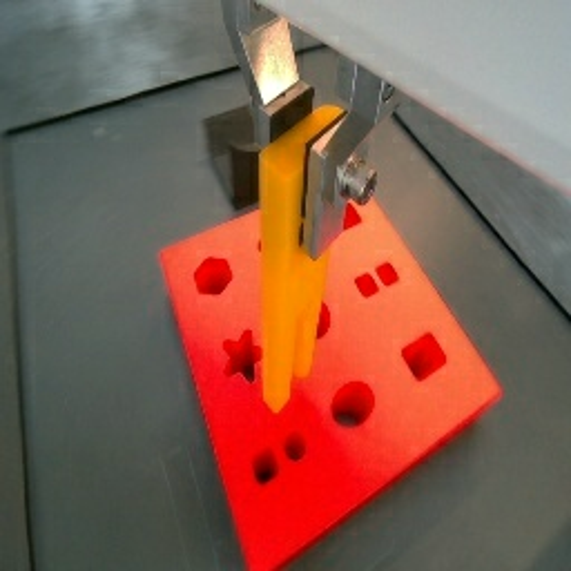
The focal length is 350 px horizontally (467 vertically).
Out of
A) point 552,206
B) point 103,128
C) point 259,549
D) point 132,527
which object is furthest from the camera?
point 103,128

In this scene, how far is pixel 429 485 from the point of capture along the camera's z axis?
300mm

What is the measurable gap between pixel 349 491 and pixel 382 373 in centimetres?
7.9

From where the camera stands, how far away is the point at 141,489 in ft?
0.945

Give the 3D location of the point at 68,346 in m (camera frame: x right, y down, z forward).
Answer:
(-0.208, 0.044, 0.343)

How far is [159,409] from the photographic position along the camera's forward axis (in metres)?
0.319

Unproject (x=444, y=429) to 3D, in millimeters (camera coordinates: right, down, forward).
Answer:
(131, 84, 273)

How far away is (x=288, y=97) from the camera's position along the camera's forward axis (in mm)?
123

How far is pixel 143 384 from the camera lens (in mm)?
329

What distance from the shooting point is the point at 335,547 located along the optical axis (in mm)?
276

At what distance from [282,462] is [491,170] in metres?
0.391

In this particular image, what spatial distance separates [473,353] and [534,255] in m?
0.183

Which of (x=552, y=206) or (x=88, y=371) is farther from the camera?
(x=552, y=206)

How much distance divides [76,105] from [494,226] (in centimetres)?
59.3

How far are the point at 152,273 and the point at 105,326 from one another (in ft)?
0.212

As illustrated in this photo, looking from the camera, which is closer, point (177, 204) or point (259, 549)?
point (259, 549)

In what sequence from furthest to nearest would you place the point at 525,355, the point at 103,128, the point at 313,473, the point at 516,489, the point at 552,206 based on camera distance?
the point at 103,128 > the point at 552,206 > the point at 525,355 > the point at 516,489 > the point at 313,473

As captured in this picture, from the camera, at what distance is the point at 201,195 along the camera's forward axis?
44.7cm

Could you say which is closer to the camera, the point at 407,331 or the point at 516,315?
the point at 407,331

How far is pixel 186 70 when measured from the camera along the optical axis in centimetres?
55.5

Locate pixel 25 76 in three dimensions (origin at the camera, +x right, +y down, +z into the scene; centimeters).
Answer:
(-34.9, -21.8, 47.7)

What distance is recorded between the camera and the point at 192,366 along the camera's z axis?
0.287 m

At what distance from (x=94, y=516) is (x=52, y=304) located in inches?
6.94
